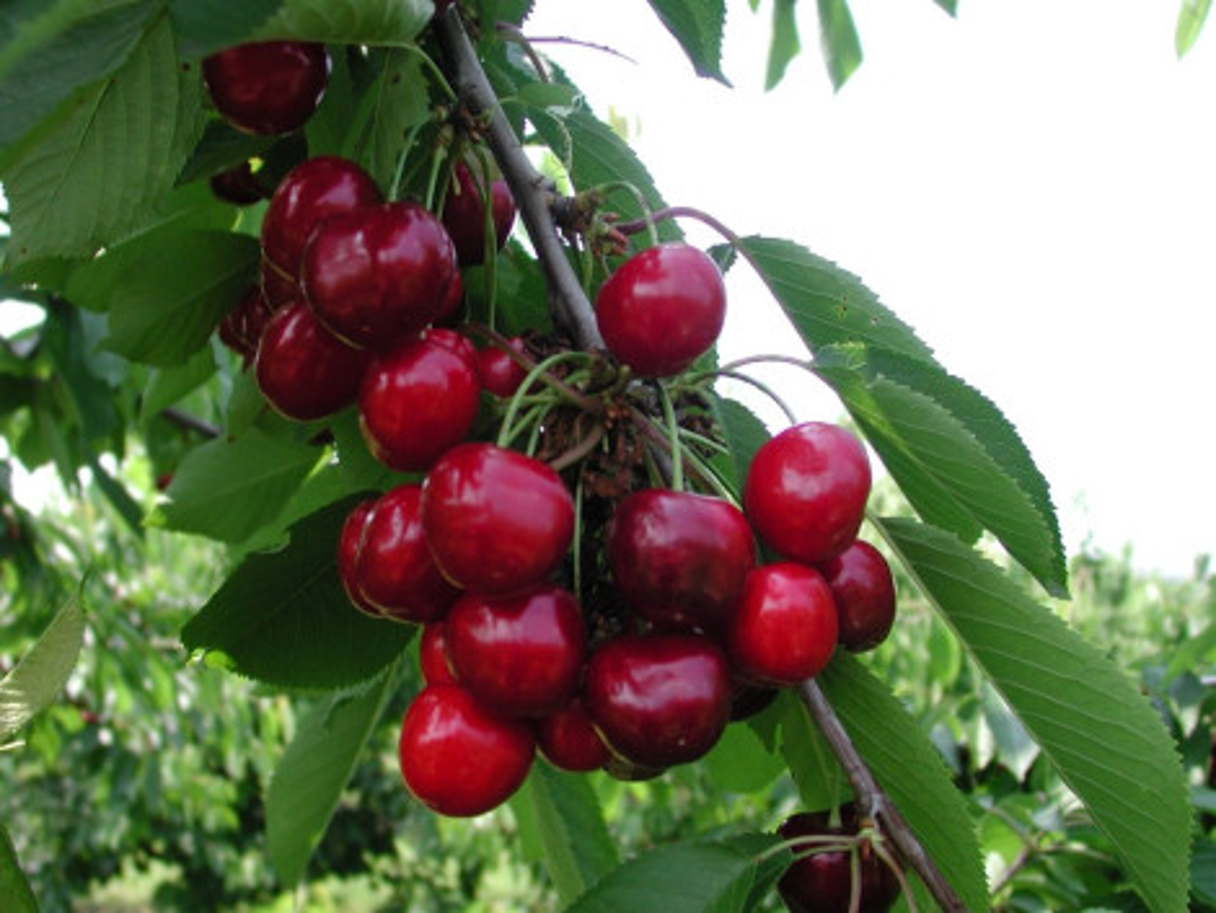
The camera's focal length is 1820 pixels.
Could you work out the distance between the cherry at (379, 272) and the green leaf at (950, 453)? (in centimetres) Estimated: 10.5 centimeters.
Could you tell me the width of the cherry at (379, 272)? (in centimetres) Just about 2.5 centimeters.
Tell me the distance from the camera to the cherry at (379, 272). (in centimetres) Estimated at 29.3 centimeters.
